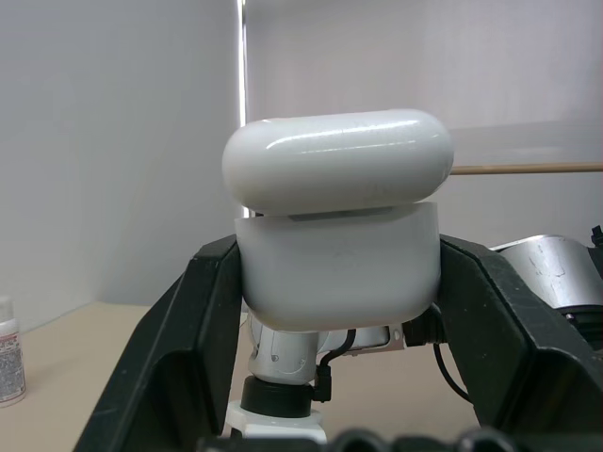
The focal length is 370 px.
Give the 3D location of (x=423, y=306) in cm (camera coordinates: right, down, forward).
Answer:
(2.9, 1.9, 8.9)

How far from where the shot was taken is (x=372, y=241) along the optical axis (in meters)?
0.087

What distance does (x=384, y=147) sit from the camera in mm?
74

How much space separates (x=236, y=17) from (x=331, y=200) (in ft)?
4.315

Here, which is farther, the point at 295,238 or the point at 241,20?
the point at 241,20

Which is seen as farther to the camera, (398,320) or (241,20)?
(241,20)

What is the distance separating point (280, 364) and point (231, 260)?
23.4cm

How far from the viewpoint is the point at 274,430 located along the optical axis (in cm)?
27.3

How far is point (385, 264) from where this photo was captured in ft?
0.286

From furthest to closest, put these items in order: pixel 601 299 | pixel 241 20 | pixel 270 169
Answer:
pixel 241 20, pixel 601 299, pixel 270 169

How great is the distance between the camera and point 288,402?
0.290m

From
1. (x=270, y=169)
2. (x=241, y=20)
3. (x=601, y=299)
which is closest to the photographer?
(x=270, y=169)

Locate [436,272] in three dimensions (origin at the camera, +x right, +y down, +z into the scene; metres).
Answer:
(0.032, 0.011, 0.089)

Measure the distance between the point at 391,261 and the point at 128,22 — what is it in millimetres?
1004

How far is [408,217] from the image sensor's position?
8.6cm

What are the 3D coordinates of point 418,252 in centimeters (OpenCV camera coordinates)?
(2.7, 0.6, 8.7)

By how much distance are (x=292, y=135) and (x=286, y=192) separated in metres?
0.012

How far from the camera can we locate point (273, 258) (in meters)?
0.088

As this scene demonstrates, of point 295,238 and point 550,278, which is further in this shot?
point 550,278

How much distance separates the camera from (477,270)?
74mm

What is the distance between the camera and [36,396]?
454 millimetres

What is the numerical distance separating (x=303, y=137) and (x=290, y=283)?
0.034 m
